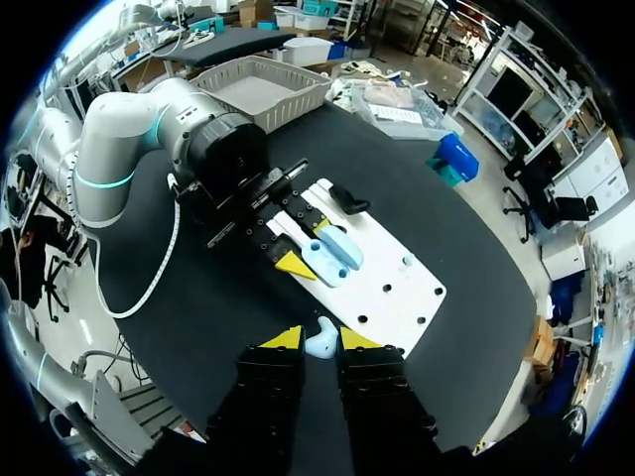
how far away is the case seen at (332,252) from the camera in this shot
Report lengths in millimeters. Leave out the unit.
184
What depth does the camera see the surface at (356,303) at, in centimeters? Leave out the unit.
29.1
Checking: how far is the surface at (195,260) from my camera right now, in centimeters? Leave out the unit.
28.7
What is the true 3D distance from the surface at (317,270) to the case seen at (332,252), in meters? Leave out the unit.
0.021
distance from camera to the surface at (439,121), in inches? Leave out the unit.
24.5
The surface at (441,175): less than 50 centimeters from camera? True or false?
false
